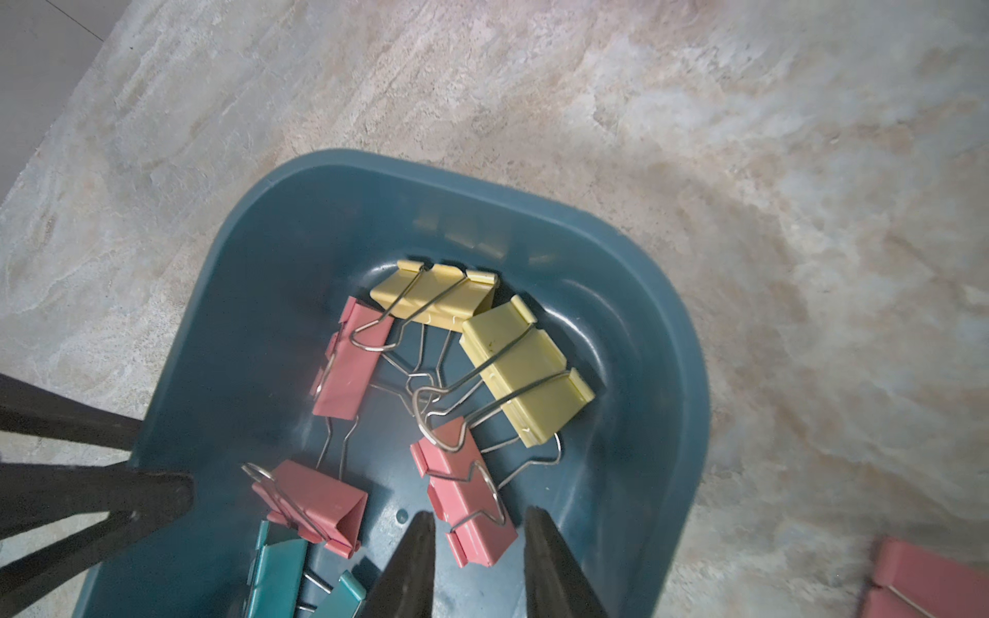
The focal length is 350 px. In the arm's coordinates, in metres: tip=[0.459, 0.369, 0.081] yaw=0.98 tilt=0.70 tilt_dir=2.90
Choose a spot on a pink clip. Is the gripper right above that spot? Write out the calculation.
Pink clip: at (465, 508)
Where the gripper would land: (516, 482)
Gap right in the image ≈ -0.016 m
Gap up in the image ≈ -0.007 m
Image right, in the arm's axes = (cos(yaw), sin(yaw)) = (cos(0.98), sin(0.98)) = (0.557, 0.830)
Image up, in the arm's axes = (-sin(yaw), cos(yaw)) = (-0.830, 0.557)
Move = gap right × image right + gap up × image up = -0.016 × (0.557, 0.830) + (-0.007) × (-0.830, 0.557) = (-0.003, -0.017) m
Target = tip + move = (0.459, 0.369) + (-0.003, -0.017) = (0.456, 0.352) m
Length of the move = √((-0.003)² + (-0.017)²) = 0.017 m
Lined up (within 0.02 m)? 0.017 < 0.02, so yes
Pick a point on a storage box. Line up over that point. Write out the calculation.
Storage box: at (256, 321)
Where the gripper would land: (516, 482)
Gap right in the image ≈ -0.099 m
Gap up in the image ≈ 0.059 m
Image right, in the arm's axes = (cos(yaw), sin(yaw)) = (cos(0.98), sin(0.98)) = (0.557, 0.830)
Image up, in the arm's axes = (-sin(yaw), cos(yaw)) = (-0.830, 0.557)
Move = gap right × image right + gap up × image up = -0.099 × (0.557, 0.830) + 0.059 × (-0.830, 0.557) = (-0.104, -0.049) m
Target = tip + move = (0.459, 0.369) + (-0.104, -0.049) = (0.355, 0.320) m
Length of the move = √((-0.104)² + (-0.049)²) = 0.115 m
Already lined up (within 0.02 m)? 0.115 ≥ 0.02, so no
